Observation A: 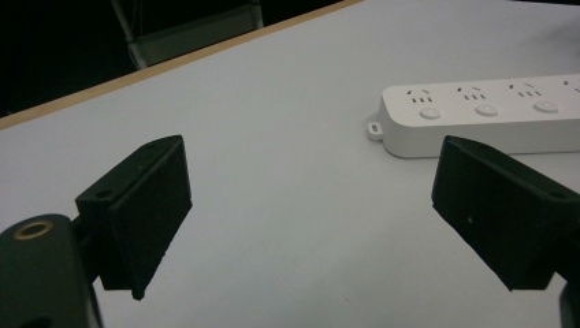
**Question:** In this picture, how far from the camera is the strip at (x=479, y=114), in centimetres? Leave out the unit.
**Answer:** 23.0

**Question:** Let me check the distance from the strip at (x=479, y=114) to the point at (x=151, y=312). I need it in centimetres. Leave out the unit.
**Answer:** 26.8

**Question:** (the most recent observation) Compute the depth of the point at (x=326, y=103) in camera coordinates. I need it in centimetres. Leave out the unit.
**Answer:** 33.4

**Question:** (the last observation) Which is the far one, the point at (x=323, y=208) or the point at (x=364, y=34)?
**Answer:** point at (x=364, y=34)

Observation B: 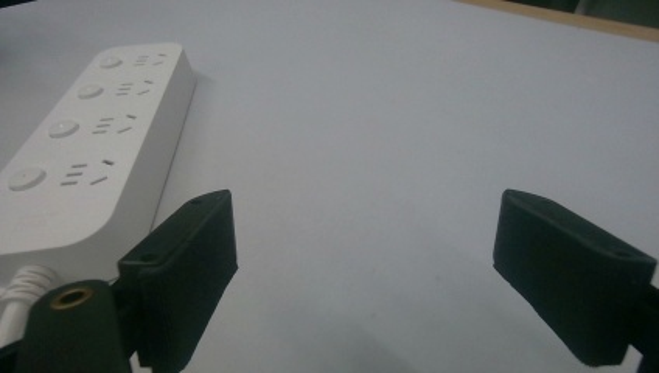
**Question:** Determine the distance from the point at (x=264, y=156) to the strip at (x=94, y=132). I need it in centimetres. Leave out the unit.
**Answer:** 10.1

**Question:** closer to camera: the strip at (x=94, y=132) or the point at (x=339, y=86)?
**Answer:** strip at (x=94, y=132)

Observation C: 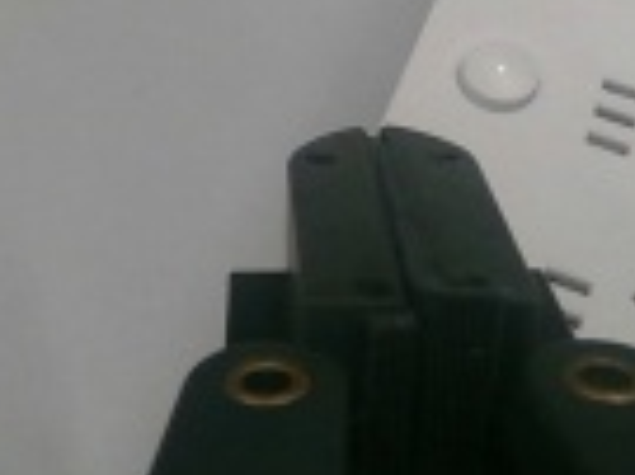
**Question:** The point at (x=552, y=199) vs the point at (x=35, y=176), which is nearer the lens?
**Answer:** point at (x=552, y=199)

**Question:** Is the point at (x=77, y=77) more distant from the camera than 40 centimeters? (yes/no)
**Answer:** no

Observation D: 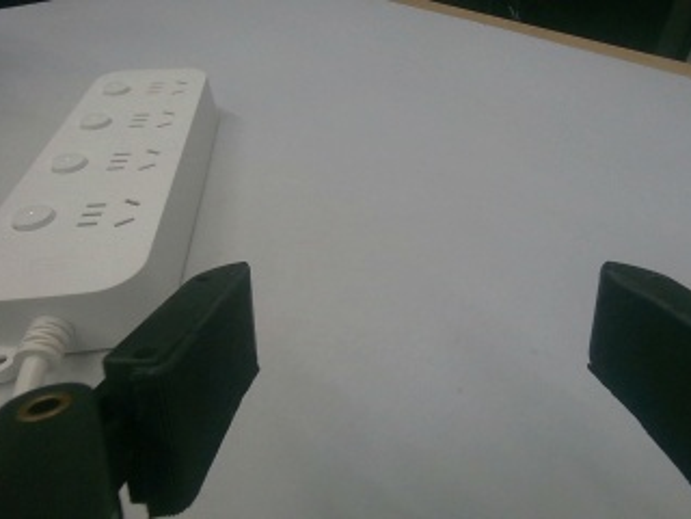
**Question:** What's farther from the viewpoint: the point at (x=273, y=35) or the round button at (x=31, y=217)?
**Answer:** point at (x=273, y=35)

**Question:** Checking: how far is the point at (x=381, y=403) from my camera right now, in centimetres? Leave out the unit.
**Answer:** 16.9

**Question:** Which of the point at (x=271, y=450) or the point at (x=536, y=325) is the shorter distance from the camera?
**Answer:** point at (x=271, y=450)

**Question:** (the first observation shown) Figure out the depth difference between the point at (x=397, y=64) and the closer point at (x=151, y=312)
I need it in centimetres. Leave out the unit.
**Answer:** 21.4

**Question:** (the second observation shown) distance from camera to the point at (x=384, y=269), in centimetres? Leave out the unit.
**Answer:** 16.5

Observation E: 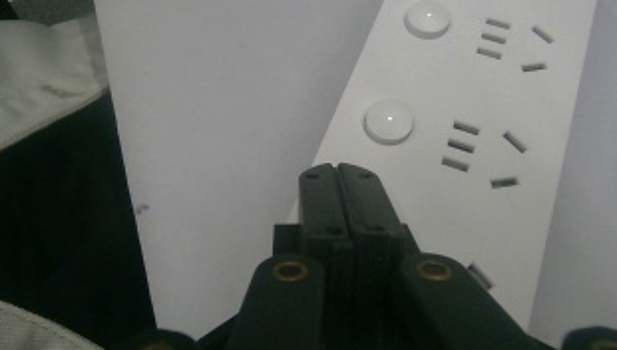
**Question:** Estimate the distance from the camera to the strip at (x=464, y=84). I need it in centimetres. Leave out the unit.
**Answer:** 14.0

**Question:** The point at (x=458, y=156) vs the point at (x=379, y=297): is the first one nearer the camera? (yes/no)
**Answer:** no

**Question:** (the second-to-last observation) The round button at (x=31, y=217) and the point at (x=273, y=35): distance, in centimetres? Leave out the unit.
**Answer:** 34.6

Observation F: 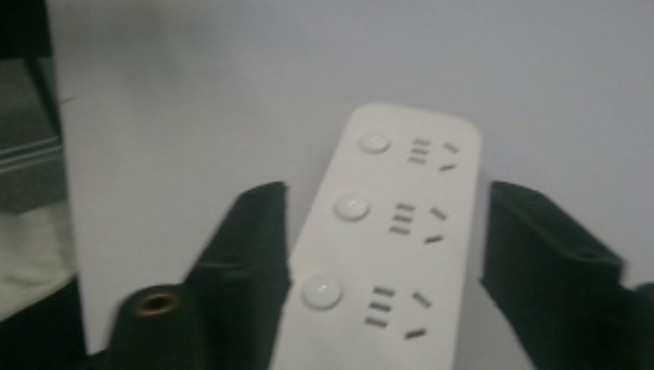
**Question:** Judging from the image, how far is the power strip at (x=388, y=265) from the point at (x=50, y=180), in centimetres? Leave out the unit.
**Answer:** 137.3

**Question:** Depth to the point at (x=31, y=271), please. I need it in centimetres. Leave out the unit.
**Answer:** 27.5

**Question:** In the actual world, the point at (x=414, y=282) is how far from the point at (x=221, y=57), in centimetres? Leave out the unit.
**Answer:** 23.2

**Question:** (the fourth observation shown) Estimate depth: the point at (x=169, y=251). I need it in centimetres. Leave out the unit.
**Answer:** 20.5

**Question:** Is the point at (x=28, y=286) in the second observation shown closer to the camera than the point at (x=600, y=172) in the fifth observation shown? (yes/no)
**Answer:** yes

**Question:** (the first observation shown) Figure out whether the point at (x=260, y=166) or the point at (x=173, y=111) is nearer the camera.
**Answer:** point at (x=260, y=166)

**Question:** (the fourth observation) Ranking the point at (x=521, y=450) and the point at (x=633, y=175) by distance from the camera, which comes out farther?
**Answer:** point at (x=633, y=175)

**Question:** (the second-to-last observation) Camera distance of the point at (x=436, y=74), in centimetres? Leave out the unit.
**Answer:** 14.1

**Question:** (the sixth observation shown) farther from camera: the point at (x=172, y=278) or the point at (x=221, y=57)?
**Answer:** point at (x=221, y=57)

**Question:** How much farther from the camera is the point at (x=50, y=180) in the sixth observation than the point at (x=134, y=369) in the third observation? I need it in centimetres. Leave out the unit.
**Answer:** 111.7

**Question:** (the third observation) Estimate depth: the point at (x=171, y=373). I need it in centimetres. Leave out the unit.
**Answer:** 19.3

